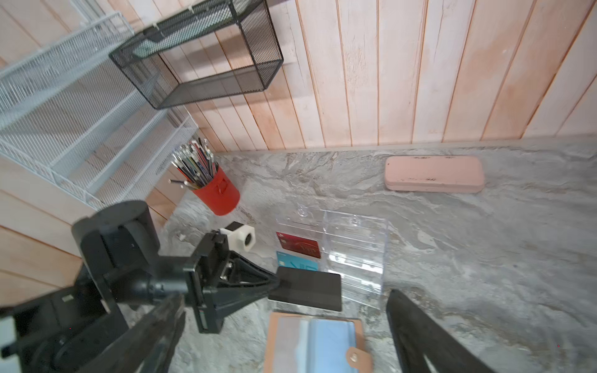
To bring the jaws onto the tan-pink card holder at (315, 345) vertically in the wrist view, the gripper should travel 11 in down.
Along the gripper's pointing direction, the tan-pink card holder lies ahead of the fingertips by 5 in.
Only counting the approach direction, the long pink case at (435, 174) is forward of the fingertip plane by 13 in.
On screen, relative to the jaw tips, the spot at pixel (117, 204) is higher.
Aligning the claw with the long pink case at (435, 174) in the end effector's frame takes 12 in right and 3 in down.
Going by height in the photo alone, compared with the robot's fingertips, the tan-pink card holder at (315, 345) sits lower.
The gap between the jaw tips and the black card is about 7 in.
